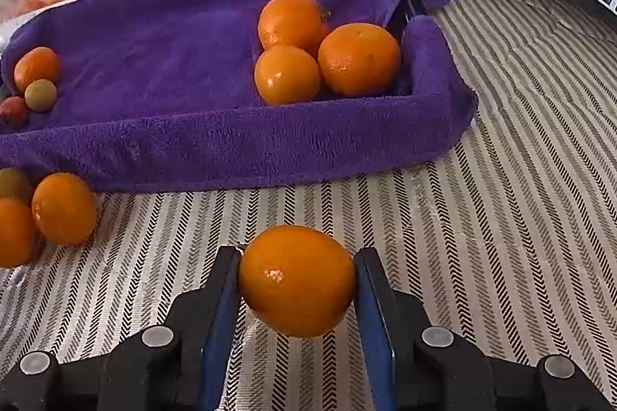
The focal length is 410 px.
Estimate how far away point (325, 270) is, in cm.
10.4
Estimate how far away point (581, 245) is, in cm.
13.4
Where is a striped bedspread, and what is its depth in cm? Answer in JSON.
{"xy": [581, 225], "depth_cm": 14.0}
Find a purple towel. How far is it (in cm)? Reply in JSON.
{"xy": [131, 50], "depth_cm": 30.0}
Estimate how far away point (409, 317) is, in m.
0.084
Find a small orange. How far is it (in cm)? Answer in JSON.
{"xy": [295, 277], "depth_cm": 10.2}
